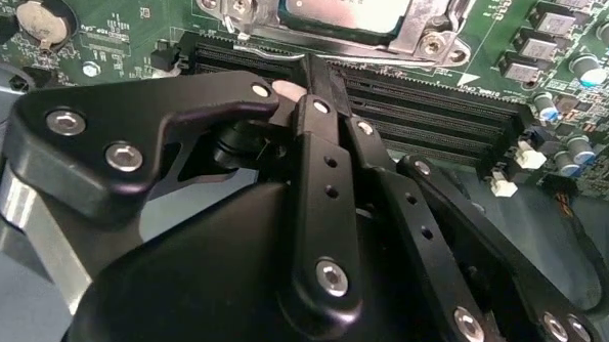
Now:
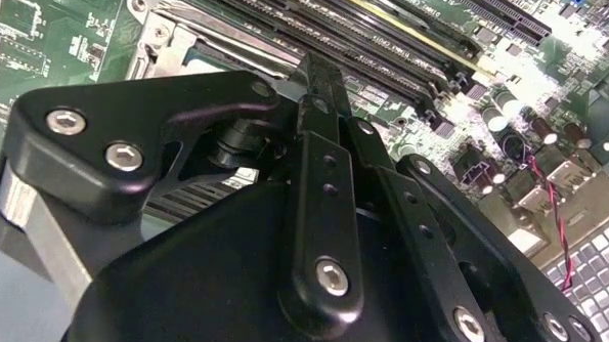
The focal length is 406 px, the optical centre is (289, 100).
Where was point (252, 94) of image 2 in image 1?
on the gripper
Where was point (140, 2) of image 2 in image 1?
out of view
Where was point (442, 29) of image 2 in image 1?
out of view
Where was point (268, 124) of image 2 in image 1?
on the gripper
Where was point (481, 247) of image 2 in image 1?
on the gripper
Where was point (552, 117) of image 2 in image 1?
out of view
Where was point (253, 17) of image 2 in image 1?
out of view
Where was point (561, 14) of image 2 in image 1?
out of view
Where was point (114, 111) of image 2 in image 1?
on the gripper
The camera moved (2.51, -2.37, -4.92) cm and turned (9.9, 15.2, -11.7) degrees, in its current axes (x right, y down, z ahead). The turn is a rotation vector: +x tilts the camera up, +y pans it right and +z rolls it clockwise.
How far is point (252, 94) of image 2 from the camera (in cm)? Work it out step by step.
Same point in image 1: it moves with the camera, so can't triangulate
Depth by eye ≈ 10.8 cm
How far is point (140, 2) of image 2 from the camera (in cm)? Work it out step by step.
Same point in image 1: out of view, so can't triangulate
Depth by eye ≈ 16.7 cm
